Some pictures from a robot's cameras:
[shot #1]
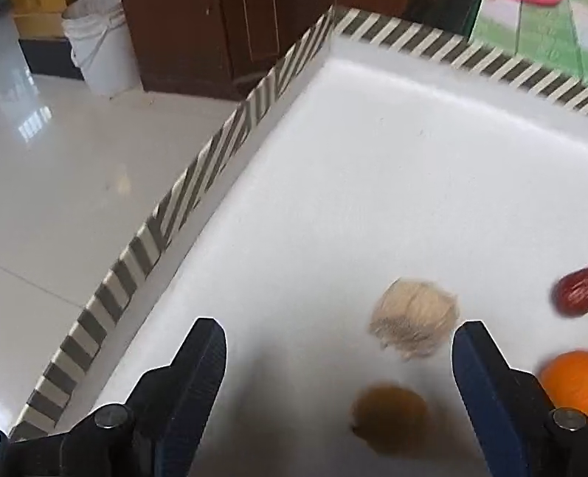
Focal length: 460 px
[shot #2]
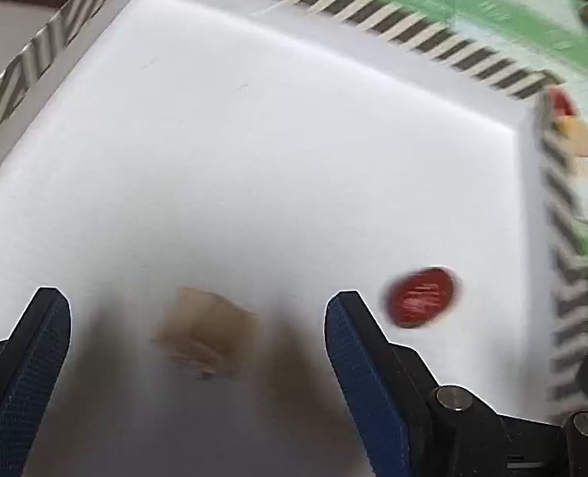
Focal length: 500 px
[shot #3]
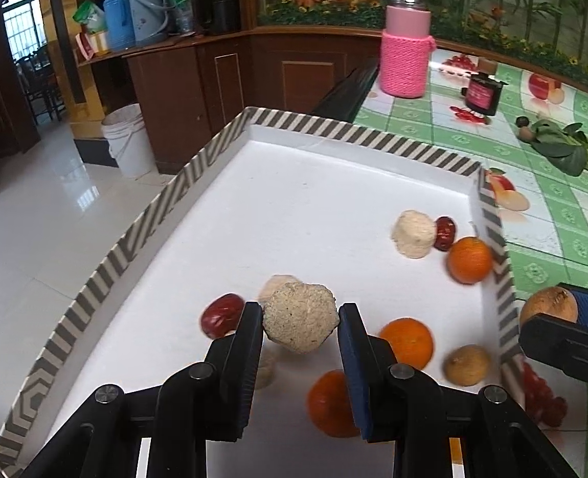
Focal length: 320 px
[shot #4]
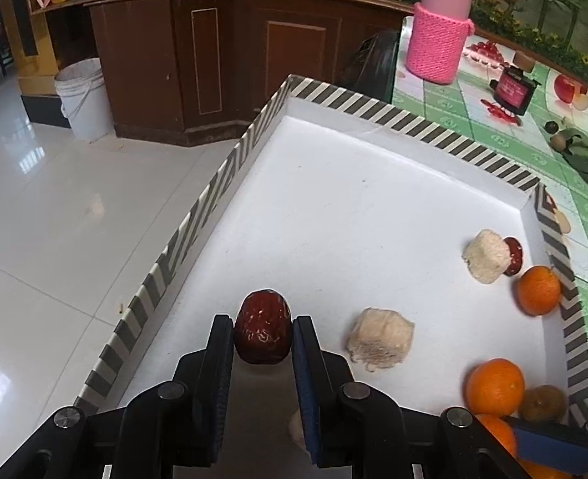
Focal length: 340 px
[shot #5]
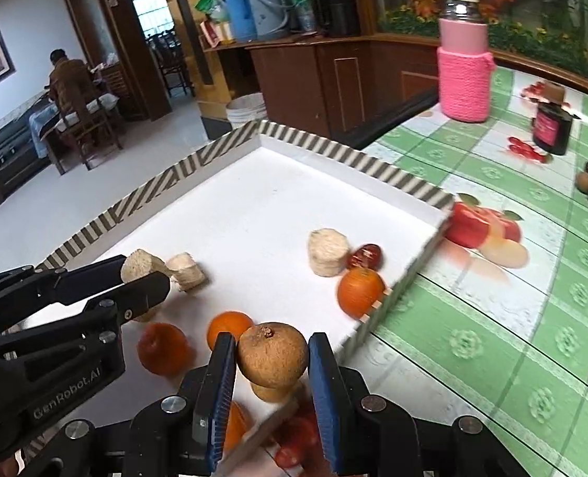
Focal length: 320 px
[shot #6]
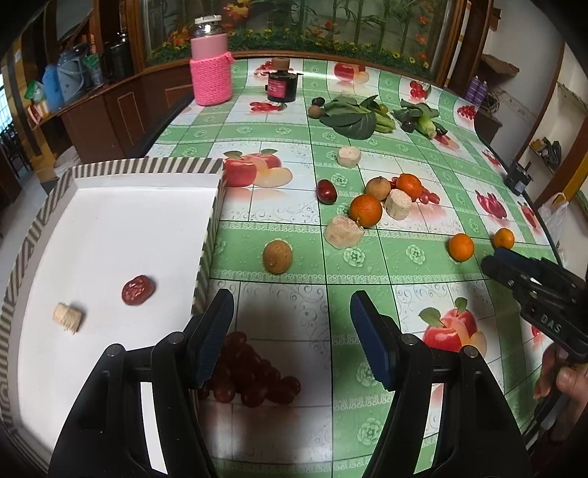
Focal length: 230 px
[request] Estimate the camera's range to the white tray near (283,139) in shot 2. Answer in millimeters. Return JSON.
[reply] {"result_mm": 205}
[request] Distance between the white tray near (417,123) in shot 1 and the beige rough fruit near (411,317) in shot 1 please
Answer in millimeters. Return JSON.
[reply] {"result_mm": 131}
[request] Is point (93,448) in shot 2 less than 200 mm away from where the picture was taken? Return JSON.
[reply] {"result": true}
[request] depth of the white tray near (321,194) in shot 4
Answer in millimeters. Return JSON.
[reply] {"result_mm": 211}
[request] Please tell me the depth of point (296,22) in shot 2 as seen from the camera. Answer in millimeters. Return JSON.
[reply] {"result_mm": 231}
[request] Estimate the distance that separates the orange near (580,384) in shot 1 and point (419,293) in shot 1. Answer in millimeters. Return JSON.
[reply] {"result_mm": 67}
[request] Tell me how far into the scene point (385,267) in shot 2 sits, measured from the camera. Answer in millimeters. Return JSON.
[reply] {"result_mm": 191}
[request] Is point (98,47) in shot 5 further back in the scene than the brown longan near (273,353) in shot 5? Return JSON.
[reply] {"result": true}
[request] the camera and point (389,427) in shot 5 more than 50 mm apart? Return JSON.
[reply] {"result": true}
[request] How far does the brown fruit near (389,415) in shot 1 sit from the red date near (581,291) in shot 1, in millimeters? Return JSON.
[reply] {"result_mm": 95}
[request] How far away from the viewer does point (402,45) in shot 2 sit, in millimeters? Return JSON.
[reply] {"result_mm": 232}
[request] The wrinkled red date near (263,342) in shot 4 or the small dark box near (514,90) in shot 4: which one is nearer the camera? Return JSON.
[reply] {"result": "wrinkled red date"}
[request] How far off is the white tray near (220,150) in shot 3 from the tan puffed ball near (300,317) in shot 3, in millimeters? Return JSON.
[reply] {"result_mm": 178}
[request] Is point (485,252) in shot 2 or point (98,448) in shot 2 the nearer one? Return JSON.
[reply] {"result": "point (98,448) in shot 2"}
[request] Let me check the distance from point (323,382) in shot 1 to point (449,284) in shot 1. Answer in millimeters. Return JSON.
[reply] {"result_mm": 67}
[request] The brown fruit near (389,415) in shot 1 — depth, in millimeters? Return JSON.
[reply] {"result_mm": 148}
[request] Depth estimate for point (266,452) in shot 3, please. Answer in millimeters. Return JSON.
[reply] {"result_mm": 124}
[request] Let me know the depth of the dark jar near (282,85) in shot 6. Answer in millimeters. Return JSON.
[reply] {"result_mm": 352}
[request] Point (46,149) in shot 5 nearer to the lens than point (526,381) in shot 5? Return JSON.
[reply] {"result": false}
